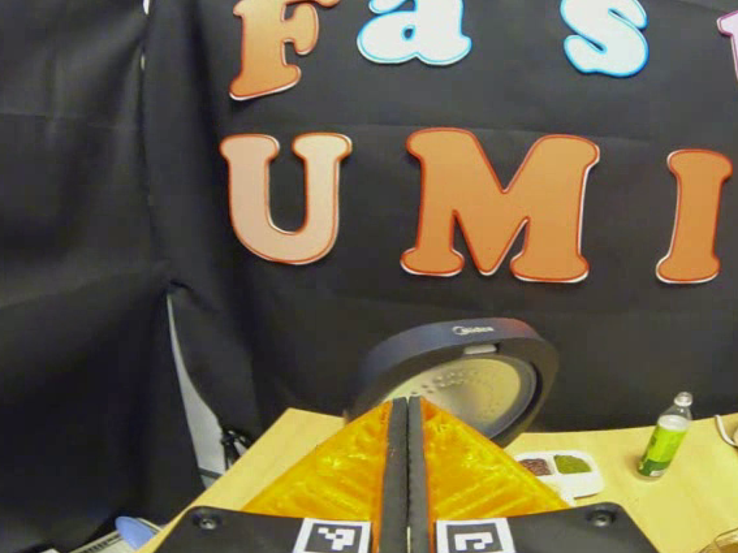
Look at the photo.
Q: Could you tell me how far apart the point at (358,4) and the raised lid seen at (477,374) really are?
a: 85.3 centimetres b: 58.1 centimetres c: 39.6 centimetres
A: a
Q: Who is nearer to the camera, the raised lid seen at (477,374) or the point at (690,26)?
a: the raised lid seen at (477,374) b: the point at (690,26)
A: a
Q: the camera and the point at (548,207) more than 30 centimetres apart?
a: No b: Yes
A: b
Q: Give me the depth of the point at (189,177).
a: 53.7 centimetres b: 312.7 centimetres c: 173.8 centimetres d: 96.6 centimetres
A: d
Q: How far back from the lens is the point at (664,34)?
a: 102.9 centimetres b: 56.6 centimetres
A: b
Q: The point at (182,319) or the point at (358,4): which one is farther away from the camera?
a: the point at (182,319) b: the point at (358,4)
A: a
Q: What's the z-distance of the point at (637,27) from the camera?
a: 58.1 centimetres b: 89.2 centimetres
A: a
